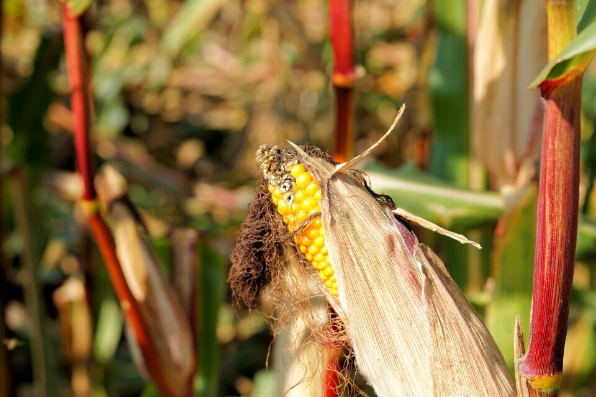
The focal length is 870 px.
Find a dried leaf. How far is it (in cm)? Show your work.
Pixel: (434, 227)
Opposite edges: (393, 209), (481, 247)
Apparent span = sqrt((481 - 393)**2 + (247 - 209)**2) = 96 px
Actual span ~ 5.7 cm
Depth = focal length * actual span / apparent span = 870 * 5.7 / 96 = 51.7 cm
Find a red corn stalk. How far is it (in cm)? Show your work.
Pixel: (79, 97)
Opposite edges: (67, 4), (88, 200)
Apparent span = sqrt((88 - 67)**2 + (200 - 4)**2) = 197 px
Actual span ~ 16.4 cm
Depth = focal length * actual span / apparent span = 870 * 16.4 / 197 = 72.4 cm
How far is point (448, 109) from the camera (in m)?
0.896
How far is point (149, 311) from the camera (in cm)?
82.9
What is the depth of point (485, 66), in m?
0.848
